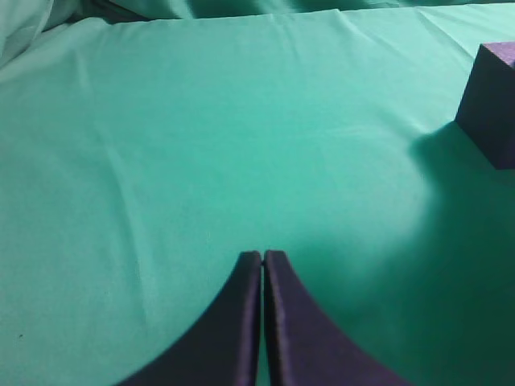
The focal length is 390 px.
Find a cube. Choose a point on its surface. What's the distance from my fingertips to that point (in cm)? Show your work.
Where the fingertips would meet: pixel (264, 284), depth: about 12.0 cm
Cube: pixel (491, 105), depth: about 31.8 cm
Forward = object depth - fingertip depth = 31.8 - 12.0 = 19.8 cm
Right of the fingertips: about 18.4 cm
Down from the fingertips: about -9.1 cm
Distance = sqrt(forward^2 + right^2 + down^2) = sqrt(19.8^2 + 18.4^2 + (-9.1)^2) = 28.5 cm
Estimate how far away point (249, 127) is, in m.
0.393
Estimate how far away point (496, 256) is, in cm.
26.4
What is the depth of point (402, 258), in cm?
27.0
